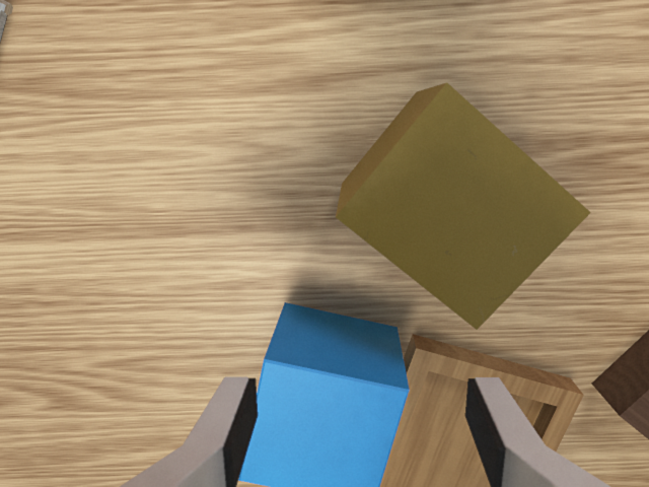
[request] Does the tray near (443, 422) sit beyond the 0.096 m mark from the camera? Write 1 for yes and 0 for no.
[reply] 1
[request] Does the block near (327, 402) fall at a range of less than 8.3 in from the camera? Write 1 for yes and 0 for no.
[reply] 1
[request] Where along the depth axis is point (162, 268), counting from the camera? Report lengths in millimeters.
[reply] 187 mm
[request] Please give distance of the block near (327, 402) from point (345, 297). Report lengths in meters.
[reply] 0.048 m
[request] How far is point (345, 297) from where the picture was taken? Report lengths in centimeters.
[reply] 18.5 cm
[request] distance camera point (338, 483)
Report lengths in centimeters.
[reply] 15.4 cm
